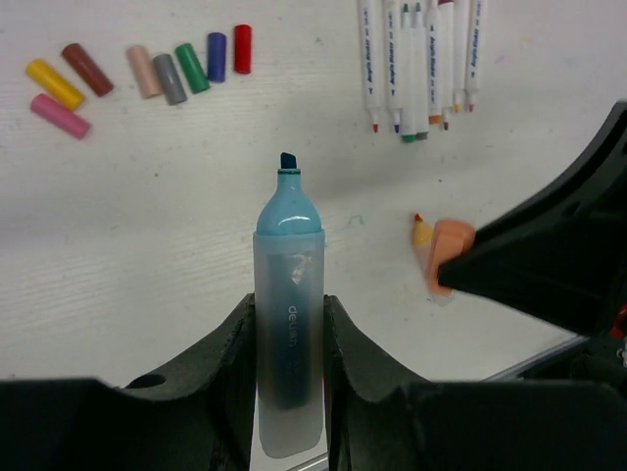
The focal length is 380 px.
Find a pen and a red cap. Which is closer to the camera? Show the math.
Pen: at (368, 61), depth ≈ 30.9 cm
Red cap: at (242, 31), depth ≈ 26.4 cm
Depths: 26.4 < 30.9
Closer: red cap
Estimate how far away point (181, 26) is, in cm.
25.5
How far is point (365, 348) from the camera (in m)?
0.09
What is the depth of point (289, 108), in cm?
29.6
